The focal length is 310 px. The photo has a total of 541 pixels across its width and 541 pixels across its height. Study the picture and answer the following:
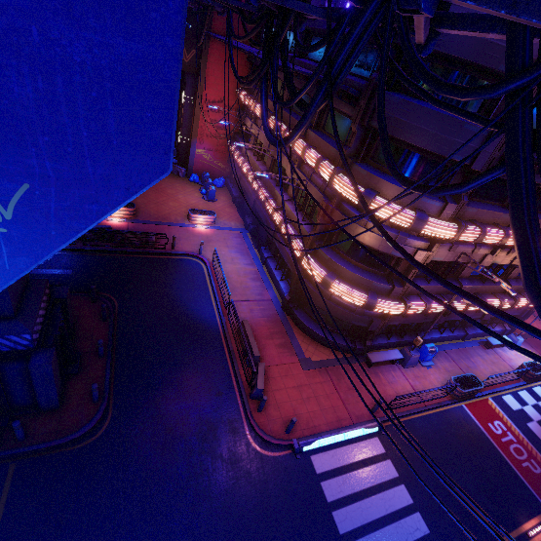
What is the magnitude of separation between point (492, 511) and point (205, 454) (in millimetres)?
12943

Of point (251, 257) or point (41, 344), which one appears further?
point (251, 257)

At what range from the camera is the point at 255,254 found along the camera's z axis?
80.8 ft

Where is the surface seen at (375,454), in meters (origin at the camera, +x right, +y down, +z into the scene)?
(4.88, 8.50, 14.10)

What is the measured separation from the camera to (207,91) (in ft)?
94.7

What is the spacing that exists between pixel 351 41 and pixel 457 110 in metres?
2.35

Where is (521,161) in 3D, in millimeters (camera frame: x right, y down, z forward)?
(2165, -937, 2580)

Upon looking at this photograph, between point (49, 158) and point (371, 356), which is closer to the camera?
point (49, 158)

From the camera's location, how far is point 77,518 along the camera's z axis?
10042mm

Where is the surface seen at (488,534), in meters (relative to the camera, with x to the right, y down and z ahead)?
(9.13, 11.03, 12.51)

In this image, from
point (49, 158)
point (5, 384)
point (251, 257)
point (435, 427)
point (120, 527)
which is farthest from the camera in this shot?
point (251, 257)

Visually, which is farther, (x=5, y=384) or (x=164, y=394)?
(x=164, y=394)

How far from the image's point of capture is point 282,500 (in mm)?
11742

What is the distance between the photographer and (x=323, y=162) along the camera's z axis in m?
15.8

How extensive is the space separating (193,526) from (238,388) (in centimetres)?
550

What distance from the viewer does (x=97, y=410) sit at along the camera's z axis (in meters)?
12.6

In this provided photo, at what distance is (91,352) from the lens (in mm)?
14477

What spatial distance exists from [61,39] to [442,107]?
500cm

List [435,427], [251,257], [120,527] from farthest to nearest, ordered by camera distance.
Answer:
[251,257] > [435,427] > [120,527]

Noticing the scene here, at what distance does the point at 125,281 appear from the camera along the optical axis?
62.0 feet

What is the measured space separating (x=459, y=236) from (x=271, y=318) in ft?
36.5

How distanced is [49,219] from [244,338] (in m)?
11.3

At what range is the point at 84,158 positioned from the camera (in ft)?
17.1
